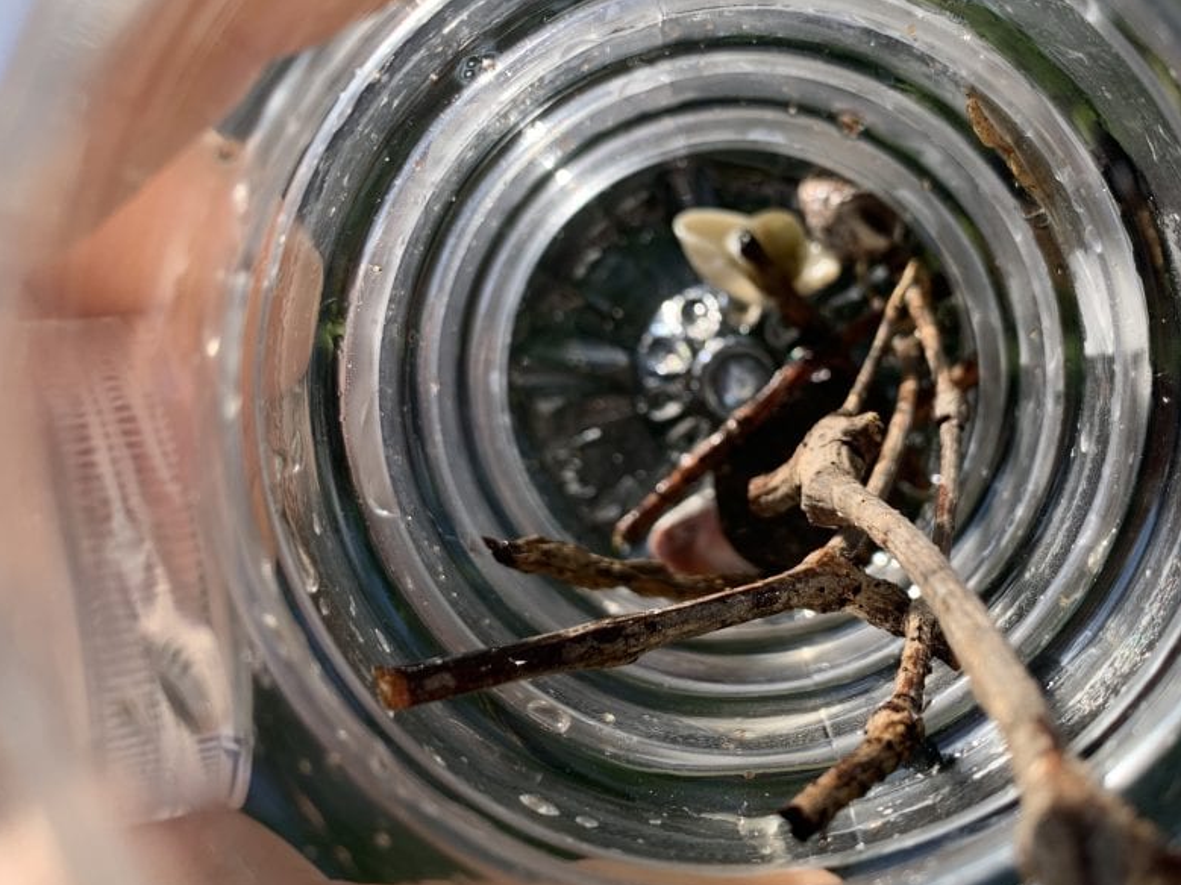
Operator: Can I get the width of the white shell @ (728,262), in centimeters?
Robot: About 1.3 centimeters across.
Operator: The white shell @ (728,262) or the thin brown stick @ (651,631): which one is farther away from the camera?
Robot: That would be the white shell.
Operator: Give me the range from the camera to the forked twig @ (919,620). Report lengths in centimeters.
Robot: Around 13.9 centimeters.
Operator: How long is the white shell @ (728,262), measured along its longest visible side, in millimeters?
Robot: I'd say 20 millimeters.
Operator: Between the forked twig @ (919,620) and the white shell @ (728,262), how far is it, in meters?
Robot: They're about 0.070 meters apart.
